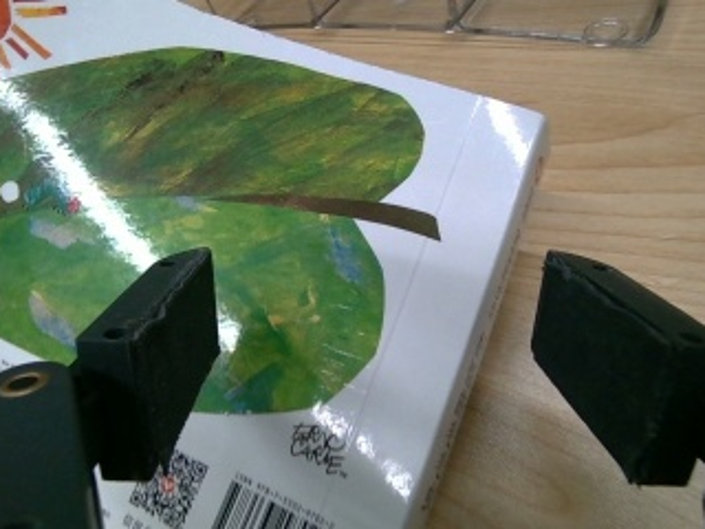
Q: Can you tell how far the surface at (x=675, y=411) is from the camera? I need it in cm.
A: The surface at (x=675, y=411) has a depth from the camera of 6 centimeters.
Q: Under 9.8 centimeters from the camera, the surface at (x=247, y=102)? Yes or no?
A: no
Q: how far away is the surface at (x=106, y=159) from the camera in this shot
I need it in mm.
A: Looking through the camera, the surface at (x=106, y=159) is about 122 millimeters away.
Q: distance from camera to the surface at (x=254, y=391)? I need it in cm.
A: The surface at (x=254, y=391) is at a depth of 10 centimeters.
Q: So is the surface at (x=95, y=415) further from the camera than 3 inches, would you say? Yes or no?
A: no
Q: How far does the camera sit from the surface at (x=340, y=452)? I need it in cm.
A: From where the picture was taken, the surface at (x=340, y=452) is about 10 centimeters away.
